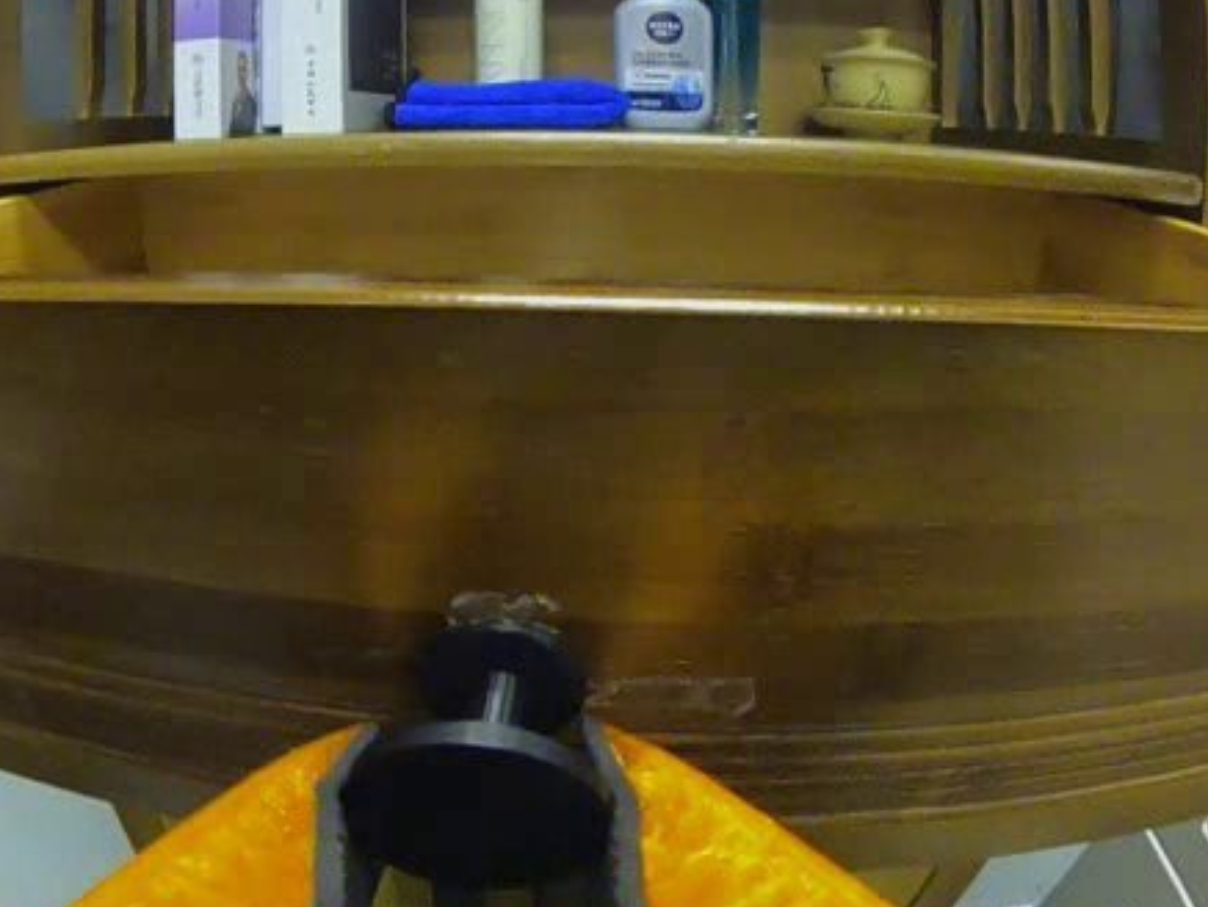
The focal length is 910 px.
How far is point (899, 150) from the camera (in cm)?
30.9
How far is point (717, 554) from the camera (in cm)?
13.4
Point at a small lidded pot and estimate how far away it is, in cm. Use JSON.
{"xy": [874, 84], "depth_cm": 50.9}
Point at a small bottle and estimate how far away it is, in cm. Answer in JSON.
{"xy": [662, 42], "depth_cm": 51.2}
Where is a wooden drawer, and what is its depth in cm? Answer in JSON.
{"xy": [592, 485], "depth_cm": 13.2}
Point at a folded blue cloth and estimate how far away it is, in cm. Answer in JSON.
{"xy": [510, 98], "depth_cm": 49.3}
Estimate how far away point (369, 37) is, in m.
0.495
